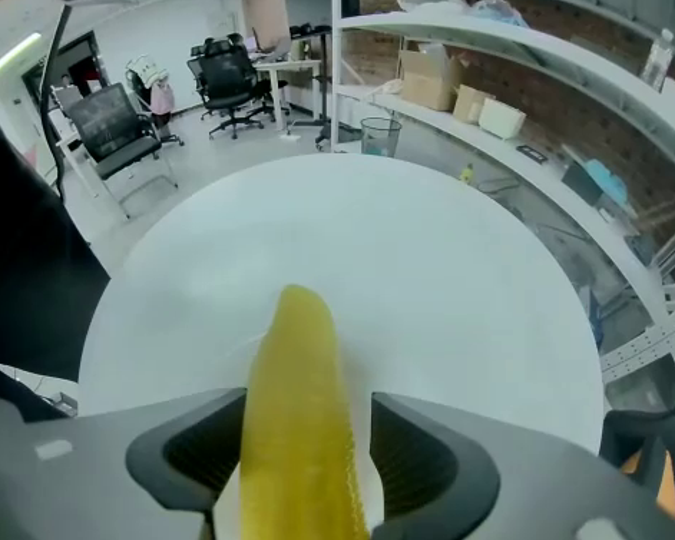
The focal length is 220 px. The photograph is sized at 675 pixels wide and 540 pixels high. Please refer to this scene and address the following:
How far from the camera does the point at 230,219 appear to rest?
223 mm

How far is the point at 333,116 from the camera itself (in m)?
1.388

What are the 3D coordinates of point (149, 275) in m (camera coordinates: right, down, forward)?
(-0.181, 0.003, 0.164)

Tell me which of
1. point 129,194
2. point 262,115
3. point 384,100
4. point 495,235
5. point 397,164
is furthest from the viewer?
point 262,115

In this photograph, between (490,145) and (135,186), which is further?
(135,186)

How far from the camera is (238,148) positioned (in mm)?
1915

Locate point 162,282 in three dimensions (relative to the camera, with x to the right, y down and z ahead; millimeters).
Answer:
(-165, 10, 166)

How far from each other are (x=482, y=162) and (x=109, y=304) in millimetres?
1713

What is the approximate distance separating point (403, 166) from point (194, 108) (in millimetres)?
5229

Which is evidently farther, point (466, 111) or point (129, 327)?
point (466, 111)

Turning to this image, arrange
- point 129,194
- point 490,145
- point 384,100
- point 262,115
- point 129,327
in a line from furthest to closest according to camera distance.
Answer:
point 262,115
point 129,194
point 384,100
point 490,145
point 129,327

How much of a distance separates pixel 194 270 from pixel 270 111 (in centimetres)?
334.8

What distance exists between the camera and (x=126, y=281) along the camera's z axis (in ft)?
0.497

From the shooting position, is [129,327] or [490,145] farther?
[490,145]

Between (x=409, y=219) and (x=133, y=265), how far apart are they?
30.1cm

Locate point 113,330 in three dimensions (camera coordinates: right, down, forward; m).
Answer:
(-0.193, 0.050, 0.125)

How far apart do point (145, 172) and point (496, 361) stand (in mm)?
2783

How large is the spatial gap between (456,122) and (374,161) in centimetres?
77.9

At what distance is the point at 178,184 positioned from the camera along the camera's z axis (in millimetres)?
1502

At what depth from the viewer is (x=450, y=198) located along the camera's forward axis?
0.265 m

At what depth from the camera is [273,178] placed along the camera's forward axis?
26.4 cm

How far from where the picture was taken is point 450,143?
4.345 feet

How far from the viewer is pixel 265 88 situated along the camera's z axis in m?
2.305
